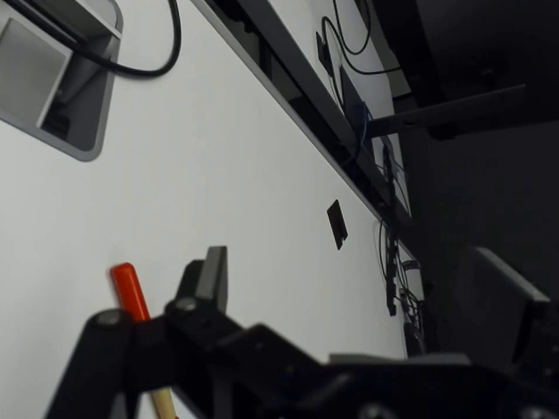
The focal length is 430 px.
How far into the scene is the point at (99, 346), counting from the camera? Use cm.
9.6 centimeters
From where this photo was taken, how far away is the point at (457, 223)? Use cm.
155.5 centimeters
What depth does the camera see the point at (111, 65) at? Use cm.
32.6 centimeters
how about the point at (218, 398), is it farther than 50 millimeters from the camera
yes
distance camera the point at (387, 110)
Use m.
1.533 meters
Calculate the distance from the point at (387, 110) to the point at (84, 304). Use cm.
141.9 centimeters
